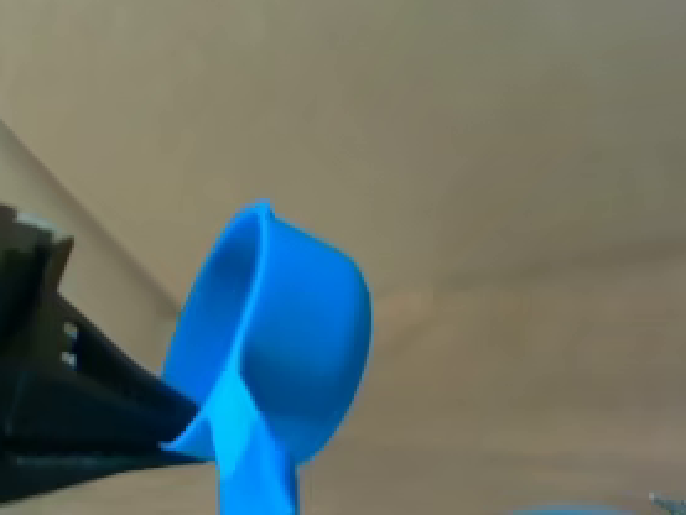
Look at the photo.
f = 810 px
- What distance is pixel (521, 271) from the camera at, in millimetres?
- About 637 millimetres
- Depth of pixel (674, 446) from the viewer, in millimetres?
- About 443 millimetres
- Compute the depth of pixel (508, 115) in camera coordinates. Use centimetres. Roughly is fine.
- About 53 centimetres
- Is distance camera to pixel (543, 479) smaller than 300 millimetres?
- No
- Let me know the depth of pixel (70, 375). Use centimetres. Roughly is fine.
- About 24 centimetres
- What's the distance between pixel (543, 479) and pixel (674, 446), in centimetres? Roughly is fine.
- About 8 centimetres
